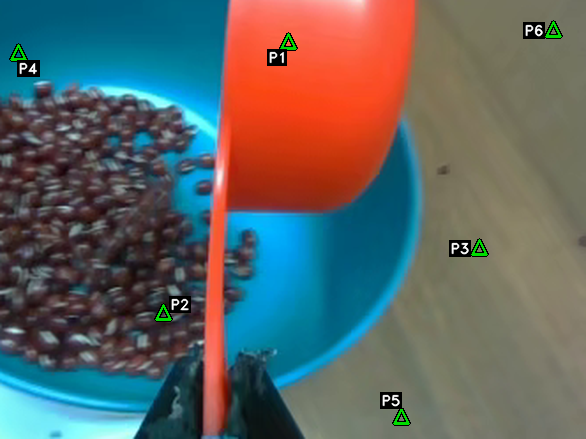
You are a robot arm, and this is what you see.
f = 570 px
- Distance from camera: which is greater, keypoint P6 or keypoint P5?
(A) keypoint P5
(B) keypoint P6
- B
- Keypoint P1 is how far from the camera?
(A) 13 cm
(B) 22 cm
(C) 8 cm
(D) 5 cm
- C
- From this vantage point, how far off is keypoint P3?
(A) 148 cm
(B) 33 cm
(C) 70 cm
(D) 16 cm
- B
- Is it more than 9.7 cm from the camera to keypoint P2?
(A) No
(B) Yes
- B
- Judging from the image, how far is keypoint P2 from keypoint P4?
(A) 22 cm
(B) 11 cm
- B
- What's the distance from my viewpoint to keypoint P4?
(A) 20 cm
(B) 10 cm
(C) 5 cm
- A
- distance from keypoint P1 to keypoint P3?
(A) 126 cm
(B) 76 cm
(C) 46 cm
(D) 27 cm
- D
